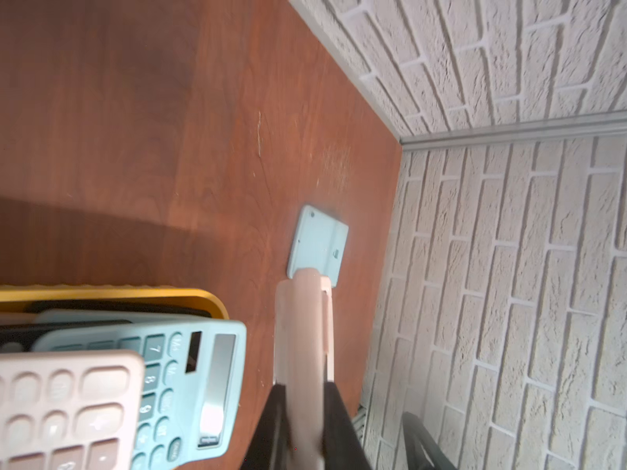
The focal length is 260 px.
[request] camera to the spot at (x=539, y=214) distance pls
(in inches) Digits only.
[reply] 23.2
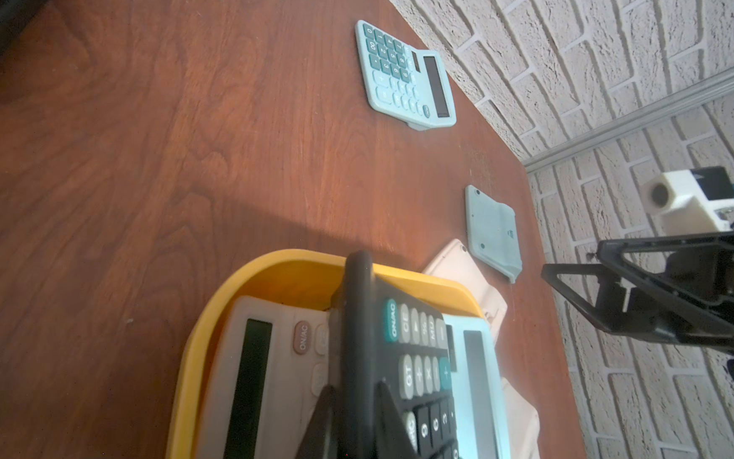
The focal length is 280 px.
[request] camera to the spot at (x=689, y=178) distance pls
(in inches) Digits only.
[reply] 10.4
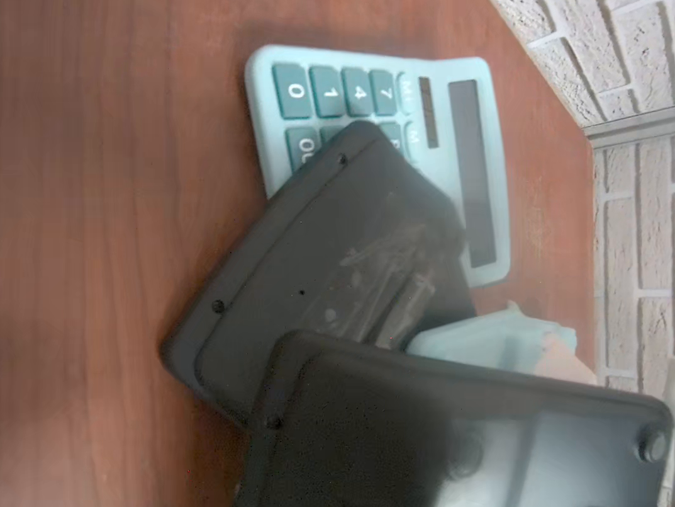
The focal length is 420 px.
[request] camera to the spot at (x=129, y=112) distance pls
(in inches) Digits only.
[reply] 5.7
